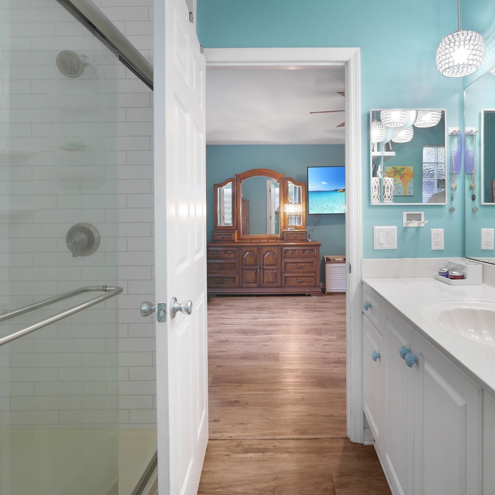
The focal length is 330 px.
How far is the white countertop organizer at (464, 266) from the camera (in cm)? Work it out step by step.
Endpoints: (434, 276), (482, 275)
True size ≈ 24.7 cm
Size in pixels = √((482 - 434)² + (276 - 275)²) = 48 px
Depth = focal length · true size / size in pixels = 330 · 24.7 / 48 = 169.8 cm
